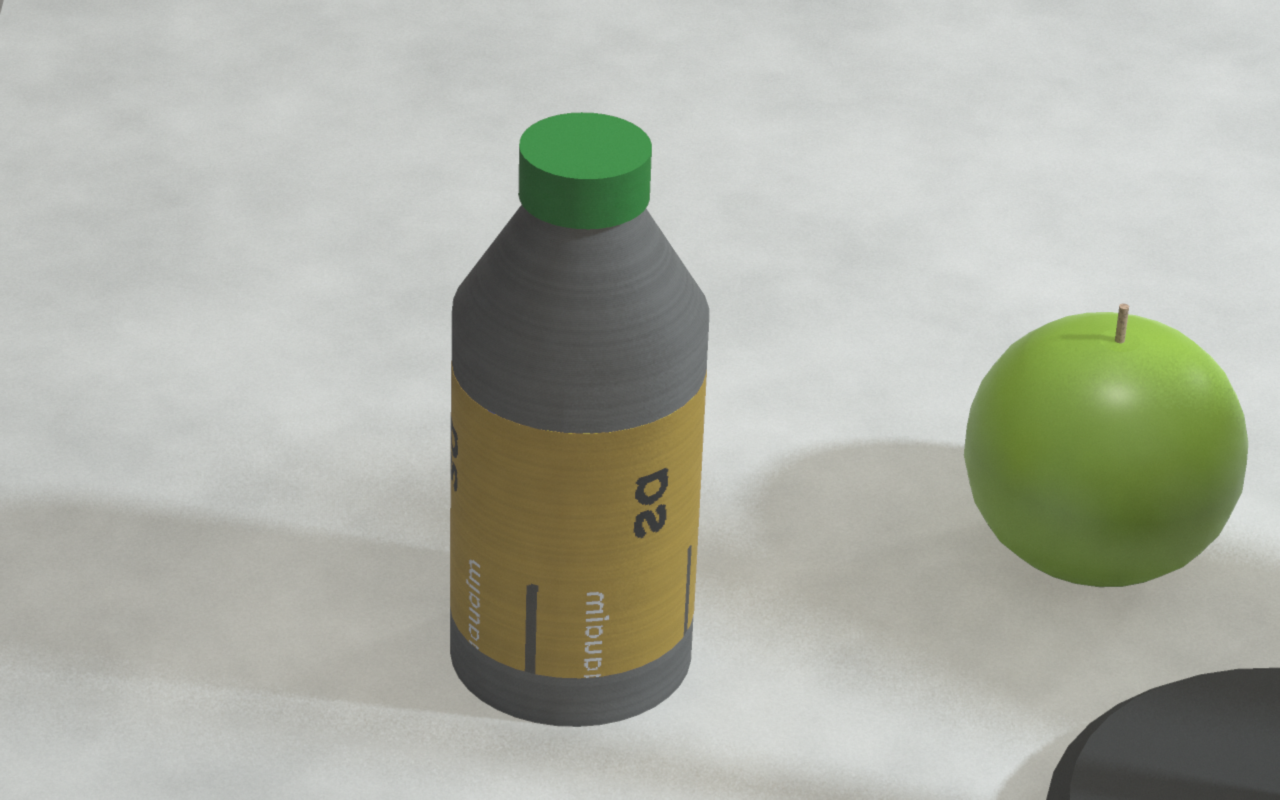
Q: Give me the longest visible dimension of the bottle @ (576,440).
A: Approximately 0.151 m.
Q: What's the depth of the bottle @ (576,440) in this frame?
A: Looks like 0.812 m.
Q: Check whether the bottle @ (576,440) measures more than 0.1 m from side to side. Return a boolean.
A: False
